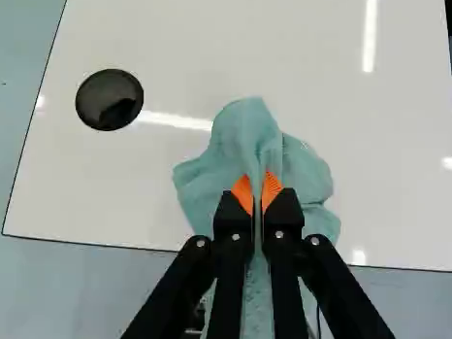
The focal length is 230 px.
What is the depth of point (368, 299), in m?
0.095
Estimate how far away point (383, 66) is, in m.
0.357
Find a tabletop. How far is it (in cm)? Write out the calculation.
Pixel: (236, 7)
Edges: (49, 58), (451, 87)
Size in pixels = √((451 - 49)² + (87 - 58)²) = 403 px
Physical size ≈ 60.1 cm
Distance = focal length × physical size / size in pixels = 230 × 60.1 / 403 = 34.3 cm
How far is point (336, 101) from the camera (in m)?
0.341
